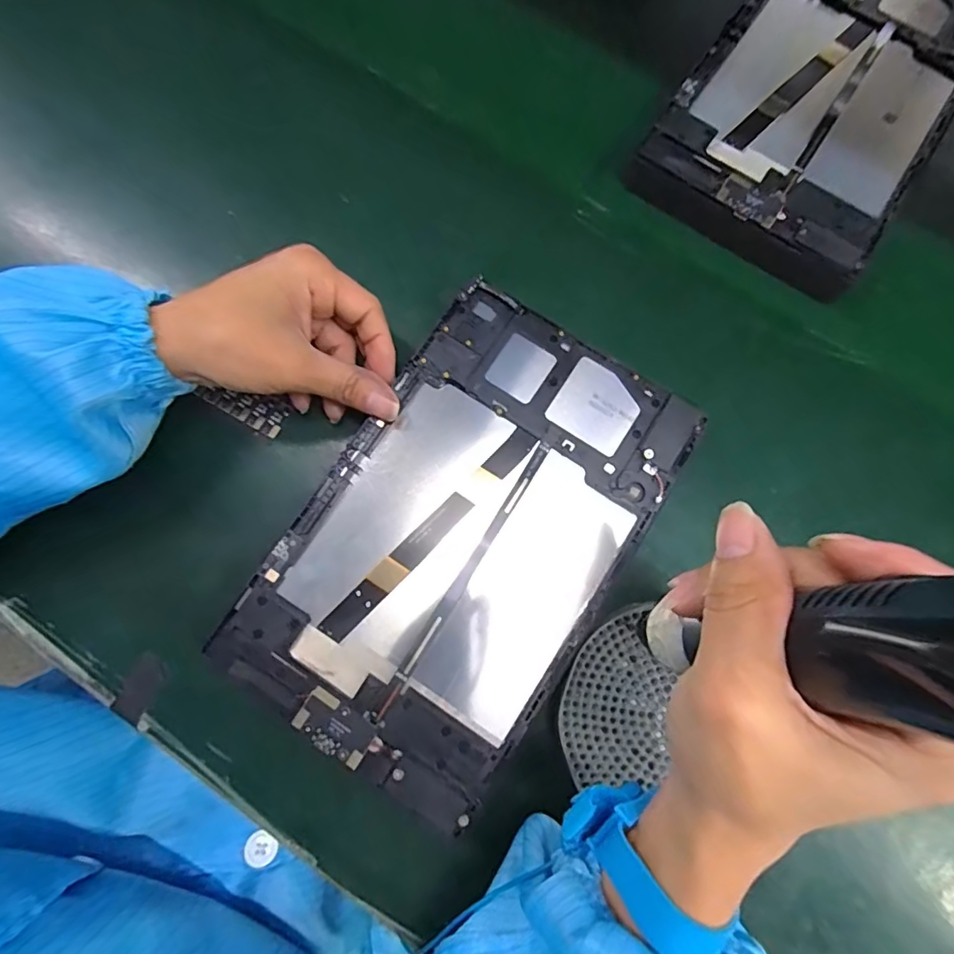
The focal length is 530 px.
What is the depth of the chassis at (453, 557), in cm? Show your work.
Edge pixels: (582, 341), (325, 755)
Actual size ≈ 24.6 cm
Apparent size = √((582 − 325)² + (755 − 341)²) = 487 px
Depth = focal length × actual size ÷ apparent size = 530 × 24.6 ÷ 487 = 26.8 cm
